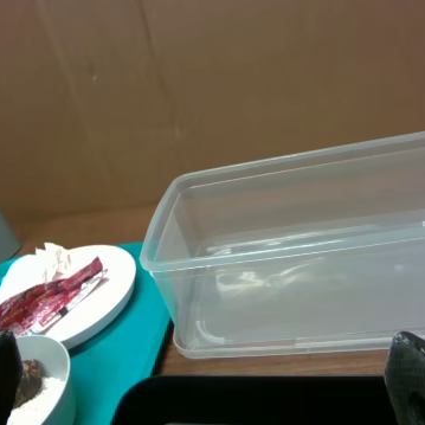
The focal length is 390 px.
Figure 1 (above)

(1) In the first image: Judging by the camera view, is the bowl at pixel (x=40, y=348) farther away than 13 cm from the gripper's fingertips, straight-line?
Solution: Yes.
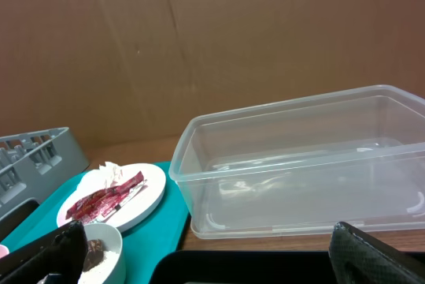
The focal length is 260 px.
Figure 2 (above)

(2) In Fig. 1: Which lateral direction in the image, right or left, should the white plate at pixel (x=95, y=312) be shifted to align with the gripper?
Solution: Right.
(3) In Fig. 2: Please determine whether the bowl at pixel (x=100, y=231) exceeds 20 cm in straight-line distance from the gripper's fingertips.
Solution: Yes.
